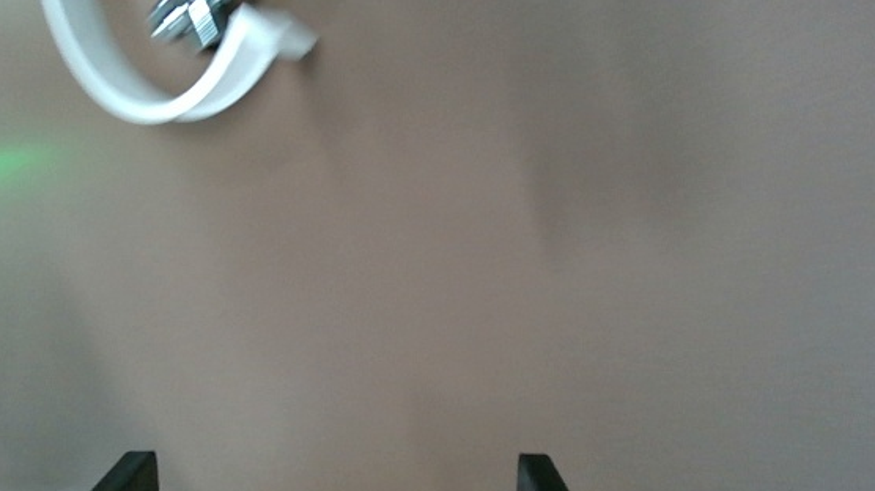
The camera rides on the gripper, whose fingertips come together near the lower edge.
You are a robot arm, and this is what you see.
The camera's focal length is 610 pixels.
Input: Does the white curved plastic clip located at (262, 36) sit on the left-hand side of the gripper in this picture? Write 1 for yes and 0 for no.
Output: 1
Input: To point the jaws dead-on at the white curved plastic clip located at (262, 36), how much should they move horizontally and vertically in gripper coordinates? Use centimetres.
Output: left: 3.7 / up: 14.5
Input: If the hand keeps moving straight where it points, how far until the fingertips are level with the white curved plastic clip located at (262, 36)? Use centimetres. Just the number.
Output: 10.2
